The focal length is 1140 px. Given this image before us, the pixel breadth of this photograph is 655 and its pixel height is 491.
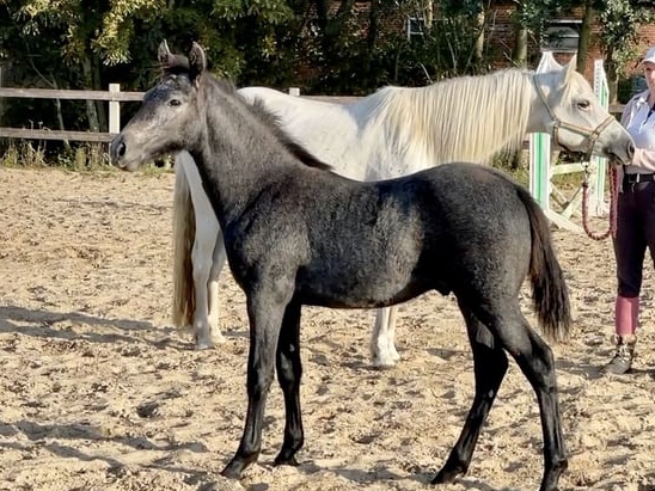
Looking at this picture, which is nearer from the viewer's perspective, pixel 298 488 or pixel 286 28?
pixel 298 488

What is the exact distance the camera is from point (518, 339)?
4.20 m

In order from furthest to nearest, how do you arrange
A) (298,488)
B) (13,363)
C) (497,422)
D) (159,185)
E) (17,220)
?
(159,185) > (17,220) > (13,363) > (497,422) > (298,488)

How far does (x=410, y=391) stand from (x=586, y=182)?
1.66 metres

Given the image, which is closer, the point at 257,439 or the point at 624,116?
the point at 257,439

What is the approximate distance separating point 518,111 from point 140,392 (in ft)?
8.44

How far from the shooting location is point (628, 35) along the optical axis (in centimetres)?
1910

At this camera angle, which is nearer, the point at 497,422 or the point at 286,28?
the point at 497,422

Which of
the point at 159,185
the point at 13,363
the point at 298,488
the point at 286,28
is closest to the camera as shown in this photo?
the point at 298,488

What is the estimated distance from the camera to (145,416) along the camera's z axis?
541 cm

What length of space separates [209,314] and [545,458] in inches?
121

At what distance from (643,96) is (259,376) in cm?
305

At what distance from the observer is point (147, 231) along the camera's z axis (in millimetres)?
11705

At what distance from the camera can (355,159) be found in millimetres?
6526

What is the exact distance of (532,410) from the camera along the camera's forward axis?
5426 mm

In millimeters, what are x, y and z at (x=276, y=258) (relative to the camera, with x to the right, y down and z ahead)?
(-194, 50, 4347)

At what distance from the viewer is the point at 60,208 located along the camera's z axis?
13.2 metres

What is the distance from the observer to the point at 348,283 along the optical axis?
170 inches

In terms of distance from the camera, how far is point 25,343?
6.94 metres

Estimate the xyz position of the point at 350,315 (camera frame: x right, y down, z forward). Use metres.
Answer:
(0.16, 0.49, 7.91)

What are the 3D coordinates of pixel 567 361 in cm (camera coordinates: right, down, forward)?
(136, 66, 650)

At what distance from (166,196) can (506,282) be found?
1080cm

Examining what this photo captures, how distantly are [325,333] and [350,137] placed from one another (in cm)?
140
